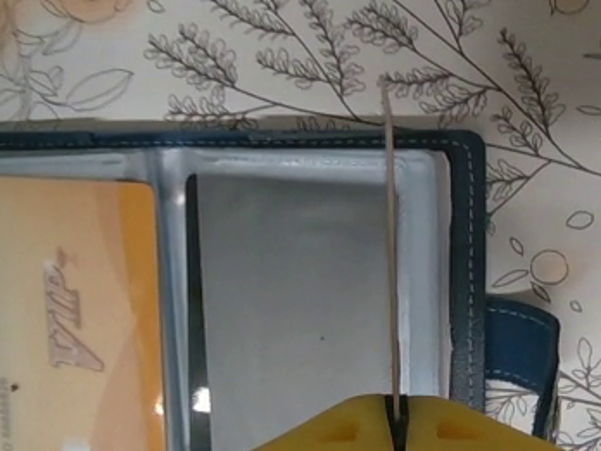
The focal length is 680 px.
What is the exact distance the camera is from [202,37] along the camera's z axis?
17.2 cm

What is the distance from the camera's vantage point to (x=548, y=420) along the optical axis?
167 millimetres

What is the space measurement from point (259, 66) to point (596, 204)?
0.09 meters

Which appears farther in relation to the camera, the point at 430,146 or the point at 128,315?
the point at 128,315

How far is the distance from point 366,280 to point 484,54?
6.1 cm

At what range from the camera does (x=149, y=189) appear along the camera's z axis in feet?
0.57

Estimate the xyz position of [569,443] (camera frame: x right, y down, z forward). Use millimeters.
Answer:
(69, 56, 169)

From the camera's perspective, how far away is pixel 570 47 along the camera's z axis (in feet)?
0.48

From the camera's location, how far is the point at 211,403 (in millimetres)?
183

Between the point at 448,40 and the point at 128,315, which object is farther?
the point at 128,315

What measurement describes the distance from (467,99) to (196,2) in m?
0.07

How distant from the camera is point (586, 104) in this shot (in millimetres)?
149

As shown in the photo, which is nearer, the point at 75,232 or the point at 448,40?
the point at 448,40

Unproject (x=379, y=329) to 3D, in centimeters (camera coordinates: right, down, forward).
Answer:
(1.9, 2.5, 16.5)

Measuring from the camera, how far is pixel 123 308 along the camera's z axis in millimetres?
183

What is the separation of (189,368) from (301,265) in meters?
0.04

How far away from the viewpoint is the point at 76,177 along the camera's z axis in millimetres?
178

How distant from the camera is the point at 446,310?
15.9 centimetres

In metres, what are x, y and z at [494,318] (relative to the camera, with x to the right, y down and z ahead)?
(0.048, 0.023, 0.165)

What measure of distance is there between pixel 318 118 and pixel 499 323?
0.07m

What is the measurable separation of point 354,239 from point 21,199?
0.289 feet
